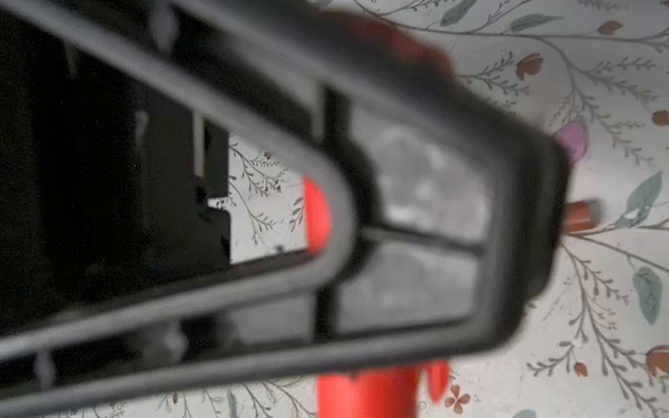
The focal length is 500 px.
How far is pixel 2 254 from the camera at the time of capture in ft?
0.207

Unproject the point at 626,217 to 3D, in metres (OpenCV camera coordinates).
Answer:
(0.130, 0.004, 0.215)

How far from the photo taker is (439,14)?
350 mm

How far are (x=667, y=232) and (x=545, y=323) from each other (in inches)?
2.43

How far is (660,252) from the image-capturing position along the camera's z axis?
7.84 inches

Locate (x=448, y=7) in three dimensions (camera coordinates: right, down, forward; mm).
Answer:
(77, -123, 348)

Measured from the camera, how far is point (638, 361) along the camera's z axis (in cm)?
18.6

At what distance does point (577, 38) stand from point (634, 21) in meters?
0.027

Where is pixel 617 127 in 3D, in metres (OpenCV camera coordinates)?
(0.136, -0.035, 0.236)

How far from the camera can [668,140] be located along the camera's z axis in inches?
8.59

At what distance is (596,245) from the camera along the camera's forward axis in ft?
0.713

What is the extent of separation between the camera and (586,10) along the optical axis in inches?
10.87

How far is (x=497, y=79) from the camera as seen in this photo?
295 millimetres

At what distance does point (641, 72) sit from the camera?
241mm
